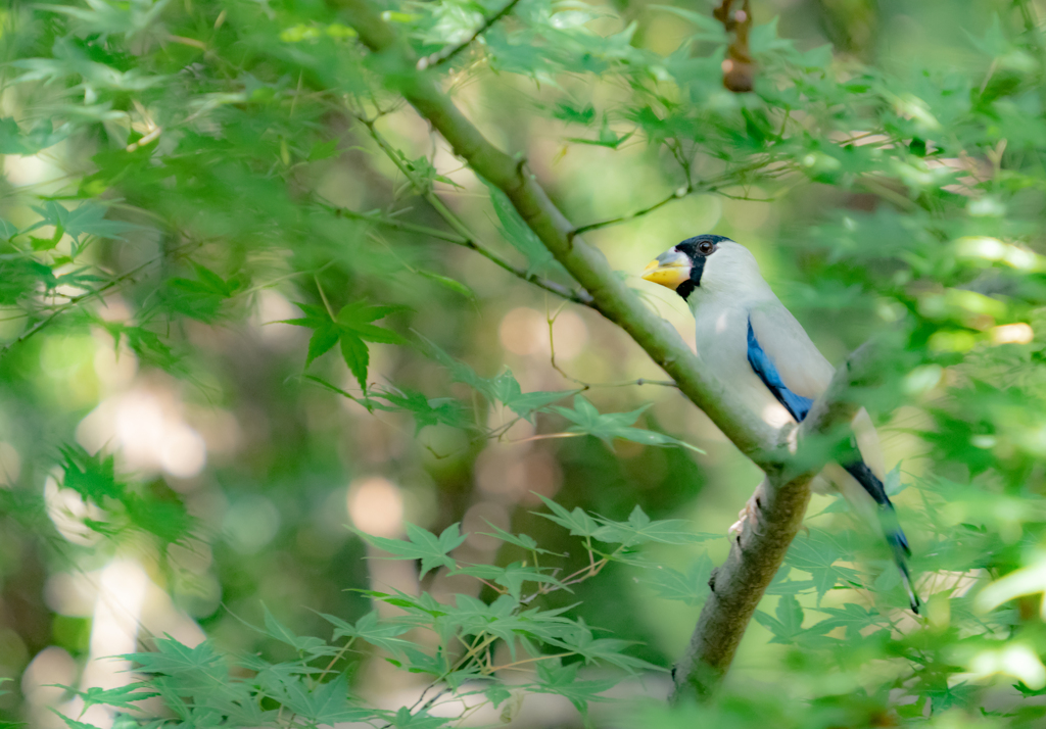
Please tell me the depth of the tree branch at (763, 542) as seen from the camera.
46 cm
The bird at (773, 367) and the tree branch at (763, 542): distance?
17 cm
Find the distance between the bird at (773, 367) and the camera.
60 cm
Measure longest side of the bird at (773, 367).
25 cm
